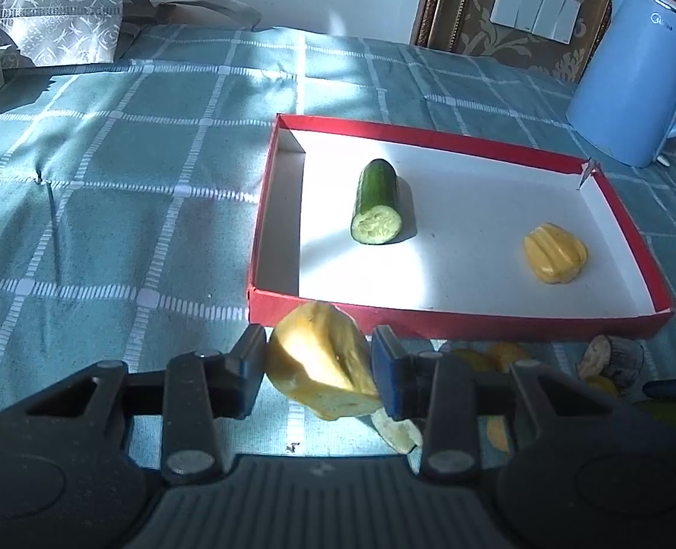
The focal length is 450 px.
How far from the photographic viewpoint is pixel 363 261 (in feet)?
0.979

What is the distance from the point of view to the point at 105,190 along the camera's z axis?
0.298 metres

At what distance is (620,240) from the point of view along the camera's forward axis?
344mm

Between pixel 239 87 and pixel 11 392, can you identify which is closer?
pixel 11 392

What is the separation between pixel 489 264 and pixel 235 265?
0.181m

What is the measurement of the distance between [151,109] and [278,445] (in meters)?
0.336

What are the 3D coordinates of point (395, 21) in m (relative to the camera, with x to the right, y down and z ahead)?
(0.100, -0.418, 0.649)

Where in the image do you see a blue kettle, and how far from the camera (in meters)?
(640, 74), 0.426 meters

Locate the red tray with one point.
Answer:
(454, 318)

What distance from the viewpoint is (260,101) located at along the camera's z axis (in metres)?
0.421

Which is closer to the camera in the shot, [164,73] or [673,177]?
[164,73]

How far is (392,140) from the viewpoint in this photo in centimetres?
36.9

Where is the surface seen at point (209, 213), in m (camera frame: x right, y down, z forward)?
(-0.091, -0.042, 0.304)

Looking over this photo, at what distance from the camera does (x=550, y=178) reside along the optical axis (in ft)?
1.299

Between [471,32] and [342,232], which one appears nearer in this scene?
[342,232]

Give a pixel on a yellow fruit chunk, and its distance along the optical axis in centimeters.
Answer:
[320,363], 13.5 centimeters

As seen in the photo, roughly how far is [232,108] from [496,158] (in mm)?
257

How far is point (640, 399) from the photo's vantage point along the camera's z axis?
259 mm

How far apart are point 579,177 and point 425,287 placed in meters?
0.237

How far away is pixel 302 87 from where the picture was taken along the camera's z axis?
0.452 m
